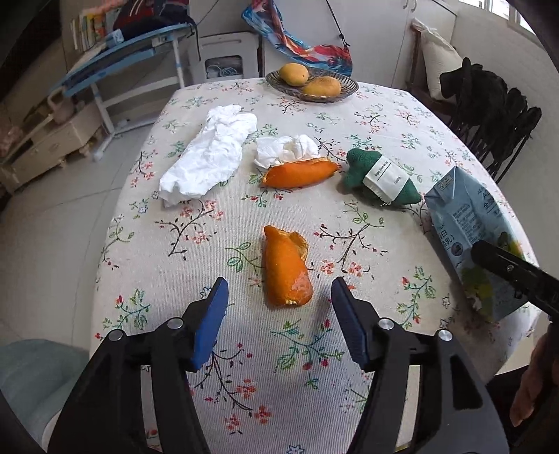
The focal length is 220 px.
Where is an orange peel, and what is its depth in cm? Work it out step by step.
Position in the image: (287, 267)
Edges: (264, 267), (305, 263)
Span in the image = √((305 − 264)² + (267 − 263)²) = 41 px
Actual span ≈ 2.3 cm
Depth = focal length × actual span / span in the image = 220 × 2.3 / 41 = 12.3 cm
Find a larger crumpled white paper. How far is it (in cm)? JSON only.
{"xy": [211, 157], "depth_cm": 15.9}
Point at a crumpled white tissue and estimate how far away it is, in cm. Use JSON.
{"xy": [288, 148], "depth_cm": 17.2}
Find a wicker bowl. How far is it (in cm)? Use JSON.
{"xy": [344, 93], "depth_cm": 26.6}
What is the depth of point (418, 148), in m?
0.22
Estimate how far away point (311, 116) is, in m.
0.24
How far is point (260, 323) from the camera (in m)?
0.11
